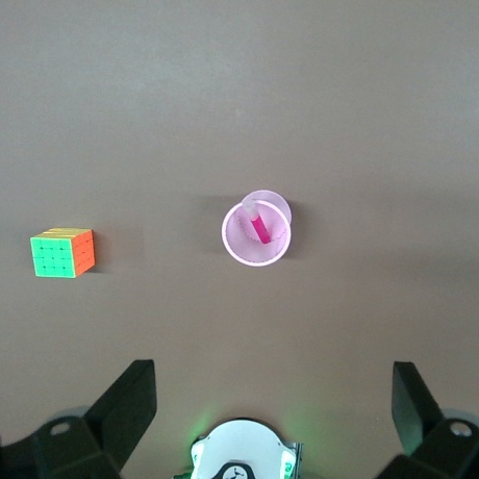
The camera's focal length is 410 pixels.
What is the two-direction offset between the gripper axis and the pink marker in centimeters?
5.4 cm to the left and 6.7 cm up

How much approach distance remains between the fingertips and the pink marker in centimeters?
35.2 cm

